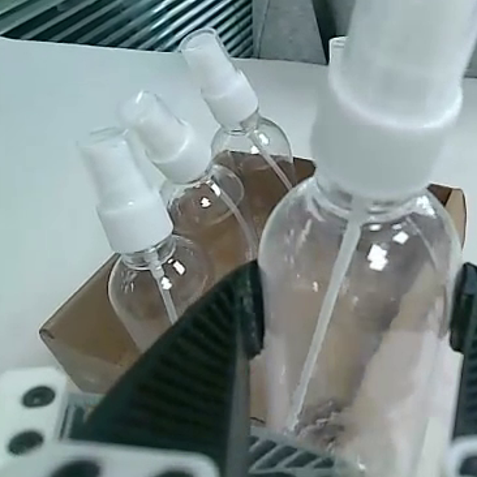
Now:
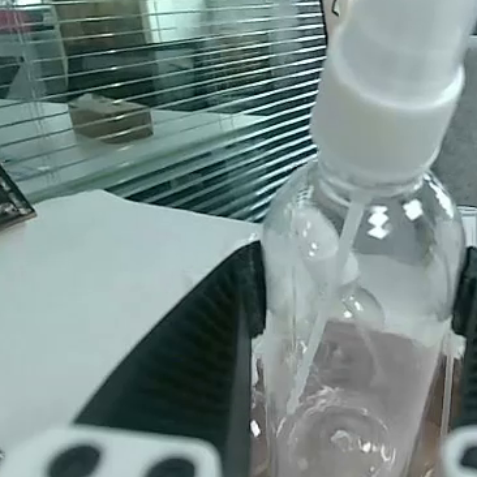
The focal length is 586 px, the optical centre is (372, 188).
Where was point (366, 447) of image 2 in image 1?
hidden
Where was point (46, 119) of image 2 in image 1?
out of view
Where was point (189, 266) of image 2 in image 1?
[94, 103]
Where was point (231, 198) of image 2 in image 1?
[127, 20]
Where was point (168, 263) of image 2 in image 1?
[71, 103]
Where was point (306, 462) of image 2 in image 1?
hidden
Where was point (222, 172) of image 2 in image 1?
out of view
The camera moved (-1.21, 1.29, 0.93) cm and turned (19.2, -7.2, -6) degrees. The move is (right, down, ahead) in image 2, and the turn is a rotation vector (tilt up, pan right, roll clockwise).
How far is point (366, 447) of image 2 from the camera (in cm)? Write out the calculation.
Same point in image 1: hidden, so can't triangulate
Depth by eye ~ 14.6 cm
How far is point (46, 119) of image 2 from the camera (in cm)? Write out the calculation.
Same point in image 1: out of view, so can't triangulate
Depth by eye ~ 87.9 cm
